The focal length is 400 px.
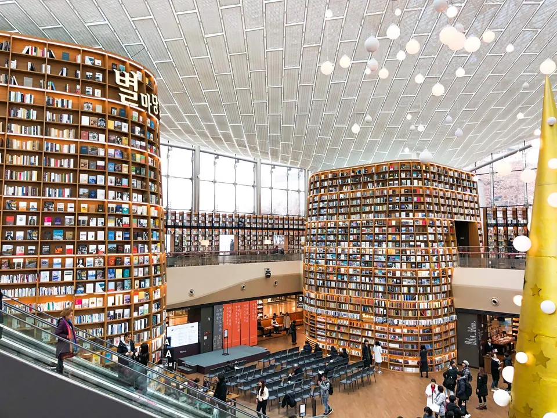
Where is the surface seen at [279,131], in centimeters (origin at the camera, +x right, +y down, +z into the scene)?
(5, -283, 1462)

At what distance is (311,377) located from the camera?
34.2ft

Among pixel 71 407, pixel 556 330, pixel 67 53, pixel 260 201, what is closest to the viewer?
pixel 556 330

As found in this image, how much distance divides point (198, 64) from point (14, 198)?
16.1 feet

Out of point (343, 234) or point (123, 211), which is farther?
point (343, 234)

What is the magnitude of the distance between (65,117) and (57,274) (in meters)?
2.69

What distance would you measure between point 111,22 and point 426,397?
424 inches

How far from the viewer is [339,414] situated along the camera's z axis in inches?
343

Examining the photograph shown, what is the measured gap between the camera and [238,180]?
23.5 m

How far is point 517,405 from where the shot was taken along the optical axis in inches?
82.4

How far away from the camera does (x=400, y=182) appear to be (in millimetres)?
12812

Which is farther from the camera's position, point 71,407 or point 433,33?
point 433,33

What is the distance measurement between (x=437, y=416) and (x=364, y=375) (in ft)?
9.67

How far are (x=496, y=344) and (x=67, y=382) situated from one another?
1322cm

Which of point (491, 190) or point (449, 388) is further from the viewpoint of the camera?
point (491, 190)

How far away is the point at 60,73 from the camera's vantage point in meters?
6.86

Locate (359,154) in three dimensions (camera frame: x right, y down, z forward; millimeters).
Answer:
(3503, -2348, 17312)

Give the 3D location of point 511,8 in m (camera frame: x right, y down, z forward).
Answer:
(4.03, -3.47, 6.93)

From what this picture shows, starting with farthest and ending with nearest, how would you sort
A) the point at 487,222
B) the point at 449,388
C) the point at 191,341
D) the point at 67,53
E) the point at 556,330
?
the point at 487,222 > the point at 191,341 > the point at 449,388 > the point at 67,53 > the point at 556,330

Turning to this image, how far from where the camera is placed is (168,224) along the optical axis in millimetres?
19672

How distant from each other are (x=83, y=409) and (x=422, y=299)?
34.6ft

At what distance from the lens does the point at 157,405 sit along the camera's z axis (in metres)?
4.52

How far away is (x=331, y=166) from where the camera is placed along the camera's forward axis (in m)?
21.3
